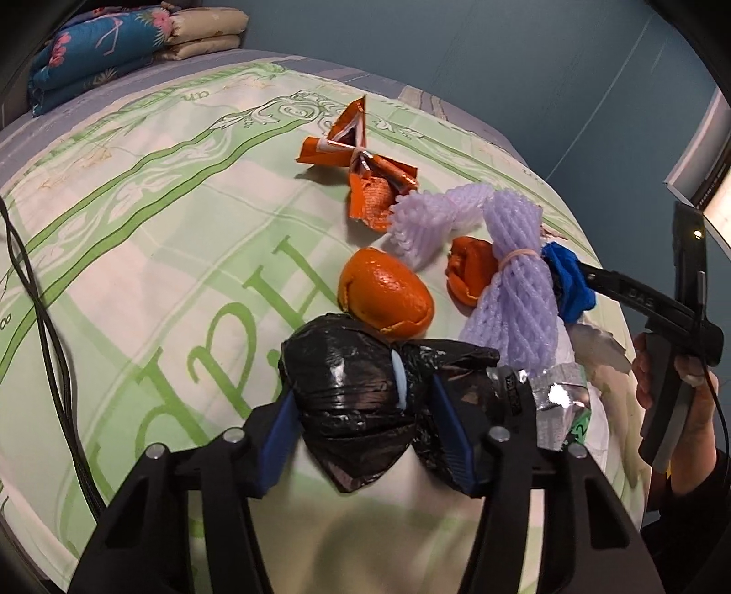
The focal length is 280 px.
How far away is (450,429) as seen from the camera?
3.35 inches

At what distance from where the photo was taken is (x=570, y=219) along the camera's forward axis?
429 mm

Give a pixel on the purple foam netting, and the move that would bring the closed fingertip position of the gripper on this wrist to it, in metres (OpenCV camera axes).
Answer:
[516,283], offset (0.094, -0.051, 0.025)

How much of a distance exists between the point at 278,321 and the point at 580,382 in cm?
16.9

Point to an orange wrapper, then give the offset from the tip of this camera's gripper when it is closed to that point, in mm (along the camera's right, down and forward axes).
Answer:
(361,156), offset (-3, -167, 86)

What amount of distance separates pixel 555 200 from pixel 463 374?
1.845ft

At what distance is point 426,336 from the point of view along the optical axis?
0.172 m

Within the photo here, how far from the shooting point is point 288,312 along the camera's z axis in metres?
0.151

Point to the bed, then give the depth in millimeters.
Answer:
(137, 229), 145 millimeters

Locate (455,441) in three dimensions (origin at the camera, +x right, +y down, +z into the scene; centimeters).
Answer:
(2.9, 4.1, 7.9)

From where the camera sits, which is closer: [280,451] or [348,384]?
[280,451]

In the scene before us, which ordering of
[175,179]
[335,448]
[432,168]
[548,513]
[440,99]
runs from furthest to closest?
[440,99] → [432,168] → [175,179] → [335,448] → [548,513]

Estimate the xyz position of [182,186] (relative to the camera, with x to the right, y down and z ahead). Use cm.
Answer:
(-15.5, -10.5, 18.4)

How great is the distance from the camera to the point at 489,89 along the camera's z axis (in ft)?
3.390

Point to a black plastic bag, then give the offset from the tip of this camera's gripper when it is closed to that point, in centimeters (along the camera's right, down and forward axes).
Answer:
[361, 398], offset (-0.1, -0.3, -3.2)

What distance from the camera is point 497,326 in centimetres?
15.7

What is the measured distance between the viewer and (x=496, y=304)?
165 millimetres

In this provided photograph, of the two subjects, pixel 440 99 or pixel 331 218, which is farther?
pixel 440 99

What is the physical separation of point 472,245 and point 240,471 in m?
0.209

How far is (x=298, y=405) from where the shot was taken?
10.1cm

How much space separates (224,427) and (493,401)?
119 mm
